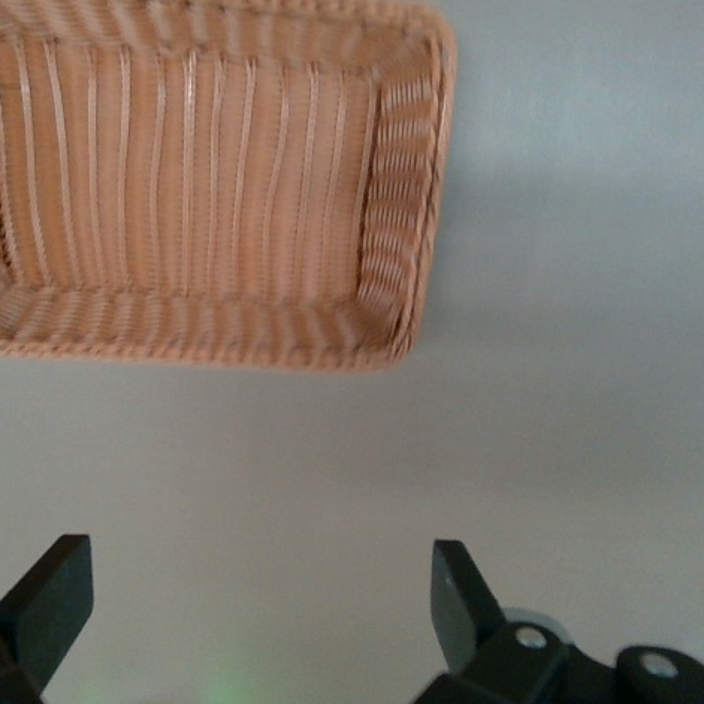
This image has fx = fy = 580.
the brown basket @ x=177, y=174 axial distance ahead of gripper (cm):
27.9
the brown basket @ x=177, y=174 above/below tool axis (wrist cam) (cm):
17.0 up
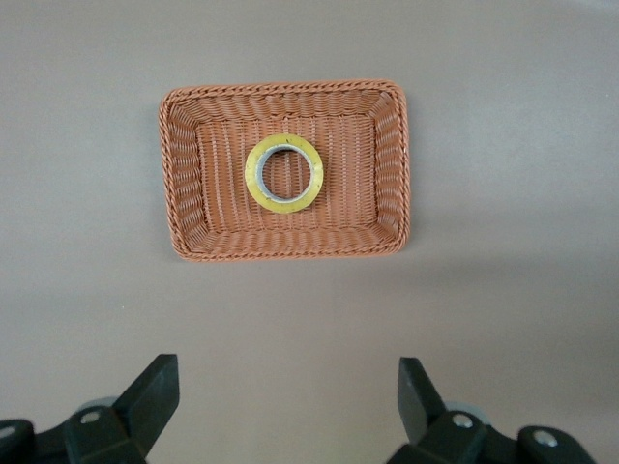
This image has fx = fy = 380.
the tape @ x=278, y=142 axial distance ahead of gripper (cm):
38.6
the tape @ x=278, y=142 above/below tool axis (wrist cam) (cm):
16.3 up
